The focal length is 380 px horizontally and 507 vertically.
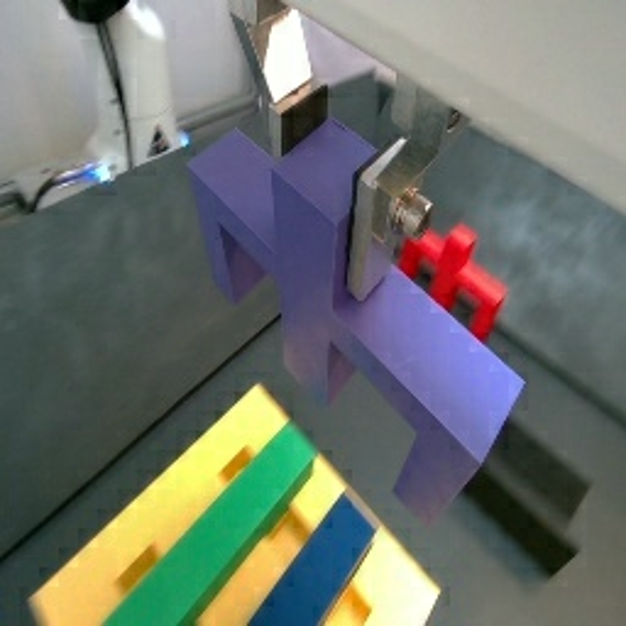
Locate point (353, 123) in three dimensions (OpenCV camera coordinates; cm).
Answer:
(8.4, -25.4, 67.3)

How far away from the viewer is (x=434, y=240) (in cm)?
58.6

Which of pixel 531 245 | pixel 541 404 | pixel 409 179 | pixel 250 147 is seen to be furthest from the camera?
pixel 531 245

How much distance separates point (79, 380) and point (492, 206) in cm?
60.5

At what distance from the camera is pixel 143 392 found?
0.43m

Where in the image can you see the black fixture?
(526,490)

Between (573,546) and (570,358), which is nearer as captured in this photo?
(573,546)

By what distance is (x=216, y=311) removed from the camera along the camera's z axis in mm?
493

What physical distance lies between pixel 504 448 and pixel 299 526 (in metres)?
0.26

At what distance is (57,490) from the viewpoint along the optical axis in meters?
0.38

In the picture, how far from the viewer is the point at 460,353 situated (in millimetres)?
137

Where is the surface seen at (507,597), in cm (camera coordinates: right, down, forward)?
(19.9, 20.9, 37.5)

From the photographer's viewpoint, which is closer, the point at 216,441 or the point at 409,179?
the point at 409,179

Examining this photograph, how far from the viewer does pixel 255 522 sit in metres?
0.31

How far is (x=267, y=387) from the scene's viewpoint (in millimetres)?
492

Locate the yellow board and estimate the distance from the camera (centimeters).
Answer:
[172,526], 33.1 centimeters

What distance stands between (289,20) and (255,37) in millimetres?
13

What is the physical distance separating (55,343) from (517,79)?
0.43 metres

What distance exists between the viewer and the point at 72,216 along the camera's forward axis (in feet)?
1.31
